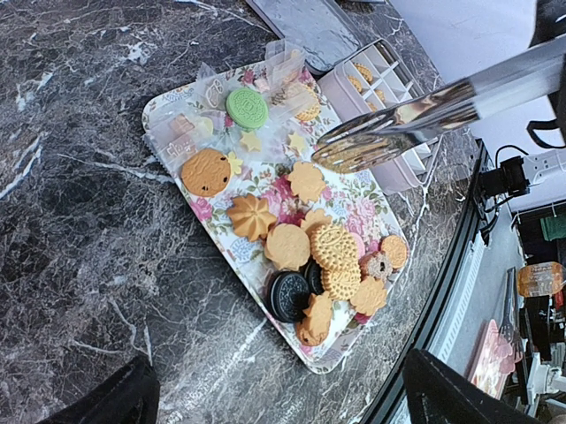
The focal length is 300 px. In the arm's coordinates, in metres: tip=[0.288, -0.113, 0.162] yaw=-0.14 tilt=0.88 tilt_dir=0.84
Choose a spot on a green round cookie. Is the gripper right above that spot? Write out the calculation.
Green round cookie: pixel (246, 108)
Going straight down, the gripper lands at: (173, 329)
Gap right in the picture ≈ 0.052 m
Gap up in the picture ≈ 0.200 m
Picture right, in the arm's axes = (cos(yaw), sin(yaw)) = (cos(-0.14), sin(-0.14)) = (0.990, -0.140)
Picture up, in the arm's axes = (-sin(yaw), cos(yaw)) = (0.140, 0.990)
Move = gap right × picture right + gap up × picture up = 0.052 × (0.990, -0.140) + 0.200 × (0.140, 0.990) = (0.079, 0.191) m
Goal = tip + move = (0.288, -0.113) + (0.079, 0.191) = (0.367, 0.078) m
Length of the move = √(0.079² + 0.191²) = 0.207 m
Lined up (within 0.02 m)? 0.207 ≥ 0.02, so no
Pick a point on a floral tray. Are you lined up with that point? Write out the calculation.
Floral tray: pixel (352, 198)
Going straight down, the gripper lands at: (173, 329)
Gap right in the picture ≈ 0.196 m
Gap up in the picture ≈ 0.136 m
Picture right, in the arm's axes = (cos(yaw), sin(yaw)) = (cos(-0.14), sin(-0.14)) = (0.990, -0.140)
Picture up, in the arm's axes = (-sin(yaw), cos(yaw)) = (0.140, 0.990)
Move = gap right × picture right + gap up × picture up = 0.196 × (0.990, -0.140) + 0.136 × (0.140, 0.990) = (0.213, 0.107) m
Goal = tip + move = (0.288, -0.113) + (0.213, 0.107) = (0.501, -0.006) m
Length of the move = √(0.213² + 0.107²) = 0.238 m
Lined up (within 0.02 m)? 0.238 ≥ 0.02, so no
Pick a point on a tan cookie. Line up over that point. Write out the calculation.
Tan cookie: pixel (205, 174)
Going straight down, the gripper lands at: (173, 329)
Gap right in the picture ≈ 0.017 m
Gap up in the picture ≈ 0.124 m
Picture right, in the arm's axes = (cos(yaw), sin(yaw)) = (cos(-0.14), sin(-0.14)) = (0.990, -0.140)
Picture up, in the arm's axes = (-sin(yaw), cos(yaw)) = (0.140, 0.990)
Move = gap right × picture right + gap up × picture up = 0.017 × (0.990, -0.140) + 0.124 × (0.140, 0.990) = (0.034, 0.120) m
Goal = tip + move = (0.288, -0.113) + (0.034, 0.120) = (0.322, 0.007) m
Length of the move = √(0.034² + 0.120²) = 0.125 m
Lined up before moving (within 0.02 m)? 0.125 ≥ 0.02, so no
